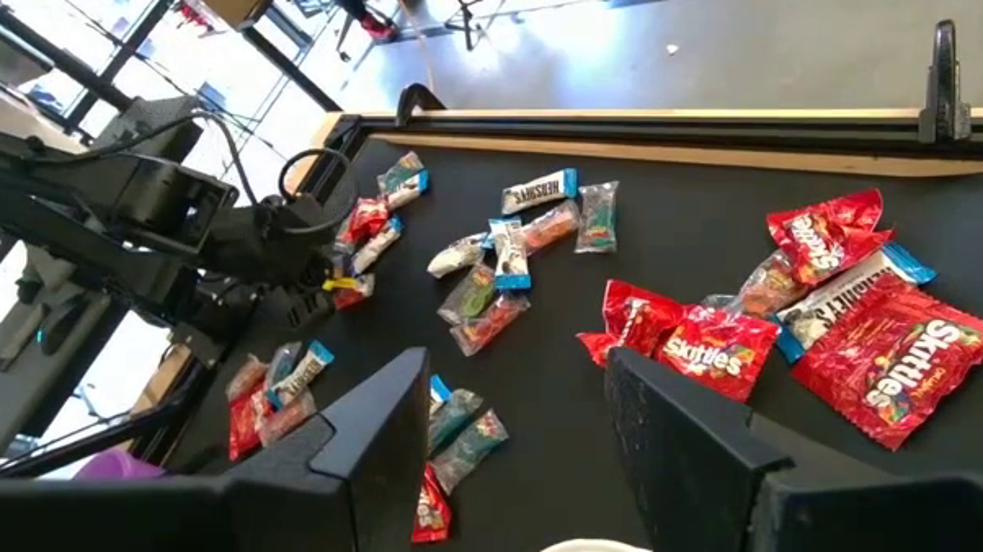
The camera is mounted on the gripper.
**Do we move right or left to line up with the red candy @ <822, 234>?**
Right

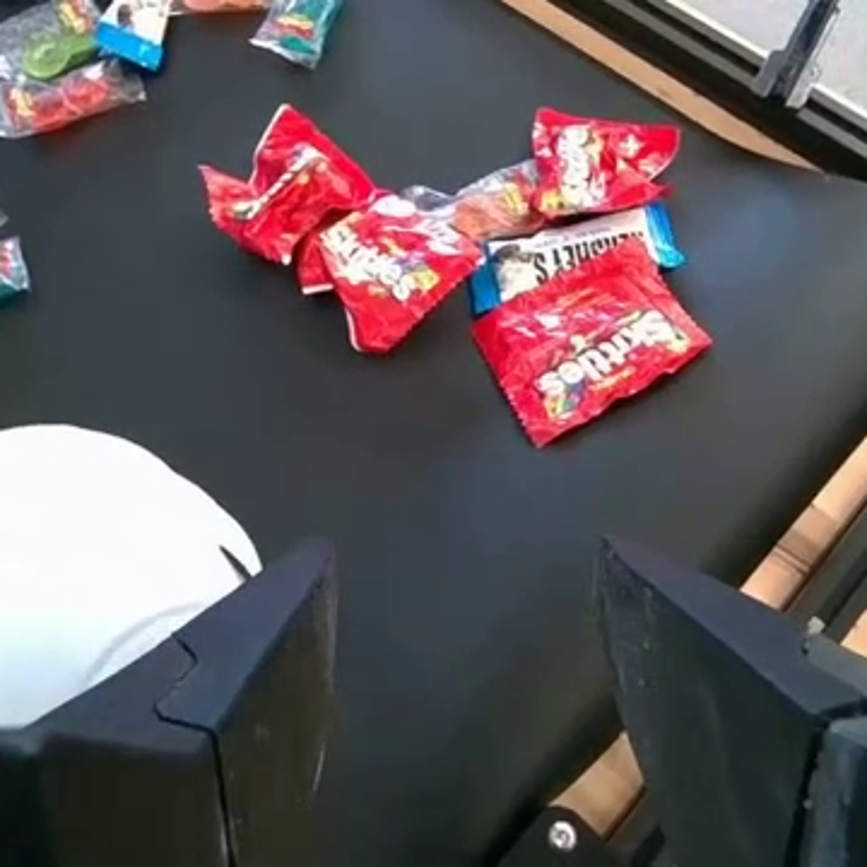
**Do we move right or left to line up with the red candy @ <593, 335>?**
Right

